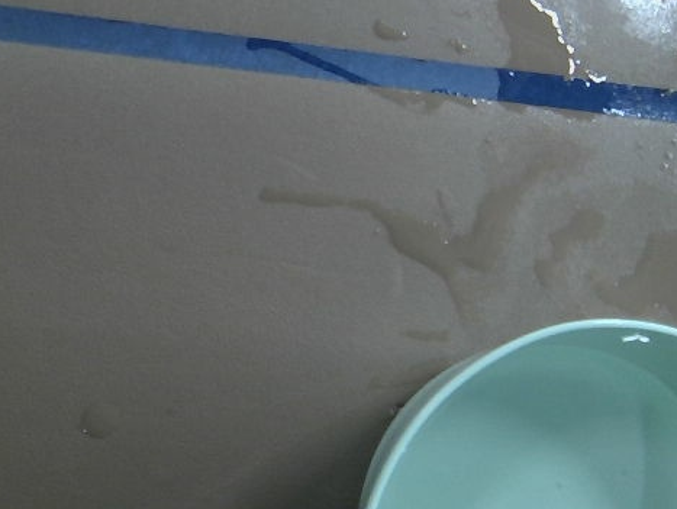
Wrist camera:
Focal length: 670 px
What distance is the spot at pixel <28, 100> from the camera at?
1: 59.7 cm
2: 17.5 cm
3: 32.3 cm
2

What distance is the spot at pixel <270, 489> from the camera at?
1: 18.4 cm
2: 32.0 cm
1

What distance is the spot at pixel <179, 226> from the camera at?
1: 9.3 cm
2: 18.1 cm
2

